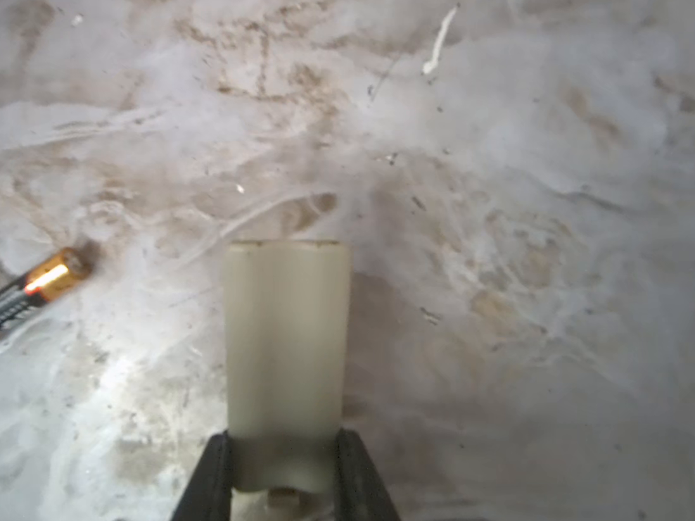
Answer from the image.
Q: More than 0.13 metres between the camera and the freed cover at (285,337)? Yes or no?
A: no
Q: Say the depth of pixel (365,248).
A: 0.112 metres
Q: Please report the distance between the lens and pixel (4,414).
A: 0.115 metres
